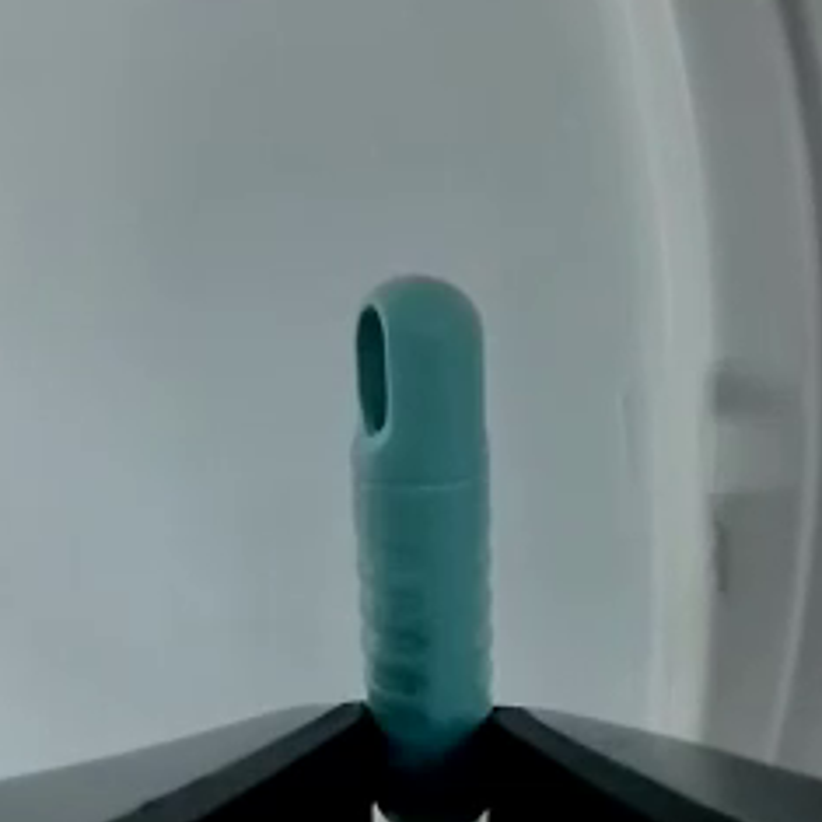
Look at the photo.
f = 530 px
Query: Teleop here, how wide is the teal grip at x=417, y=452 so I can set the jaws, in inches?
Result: Roughly 0.9in.
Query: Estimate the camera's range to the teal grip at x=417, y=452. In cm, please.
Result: Depth: 8.4cm.
